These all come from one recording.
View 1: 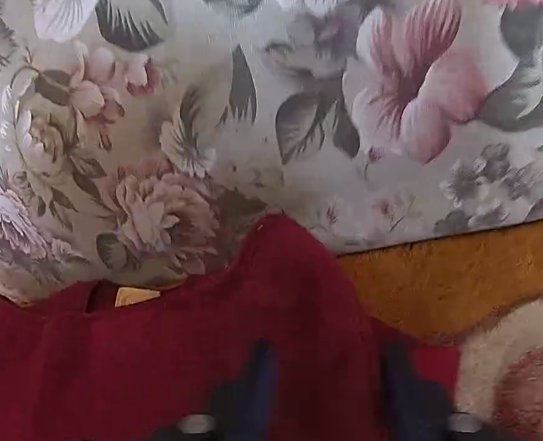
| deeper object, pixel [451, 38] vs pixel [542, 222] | Pixel [542, 222] |
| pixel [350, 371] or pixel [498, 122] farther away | Pixel [498, 122] |
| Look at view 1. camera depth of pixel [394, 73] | 14.1cm |
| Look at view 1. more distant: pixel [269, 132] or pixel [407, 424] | Pixel [269, 132] |
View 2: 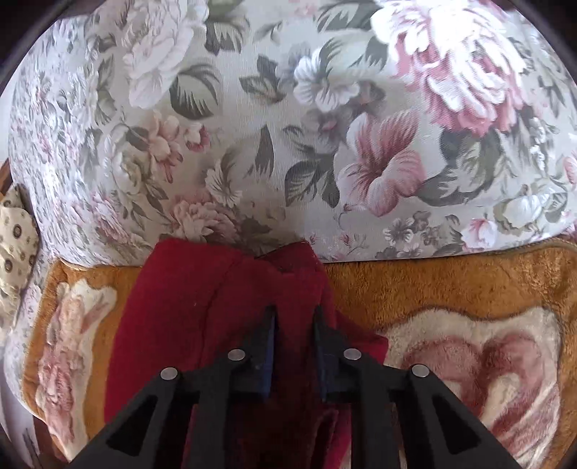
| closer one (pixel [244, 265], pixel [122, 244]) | Pixel [244, 265] |
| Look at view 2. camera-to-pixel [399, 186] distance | 12.6cm |
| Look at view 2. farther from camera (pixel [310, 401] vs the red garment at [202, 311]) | The red garment at [202, 311] |
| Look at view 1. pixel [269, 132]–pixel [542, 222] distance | 14.2cm |
